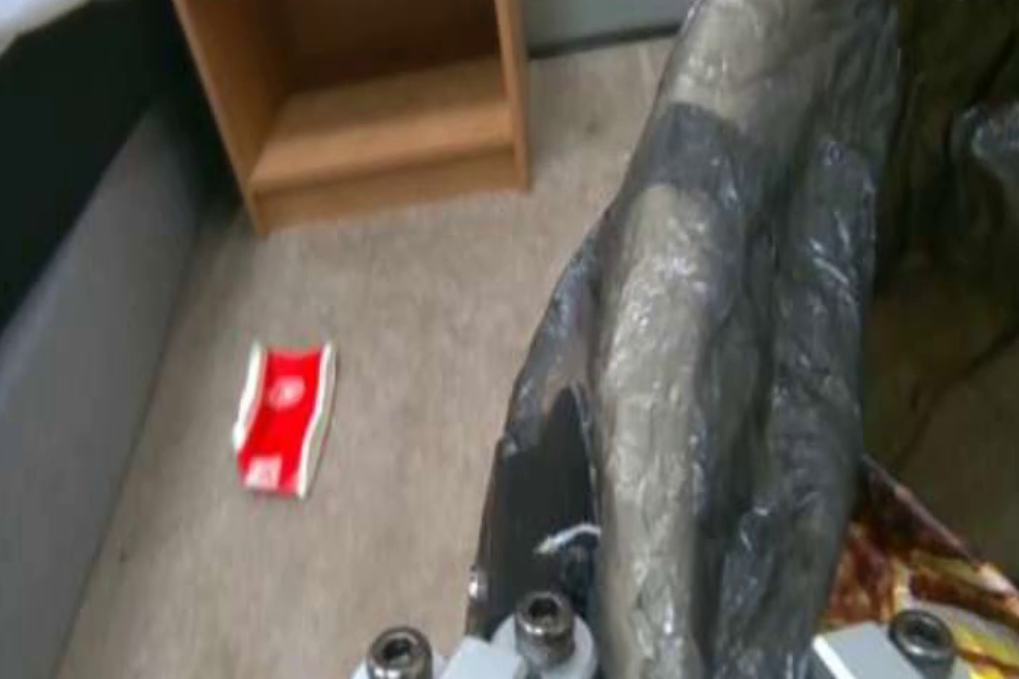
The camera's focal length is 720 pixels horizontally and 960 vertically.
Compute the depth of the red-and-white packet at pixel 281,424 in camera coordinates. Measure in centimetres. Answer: approx. 77.4 cm
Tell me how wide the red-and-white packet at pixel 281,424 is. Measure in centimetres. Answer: approx. 10.1 cm
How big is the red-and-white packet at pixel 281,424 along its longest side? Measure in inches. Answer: approx. 5.8 in
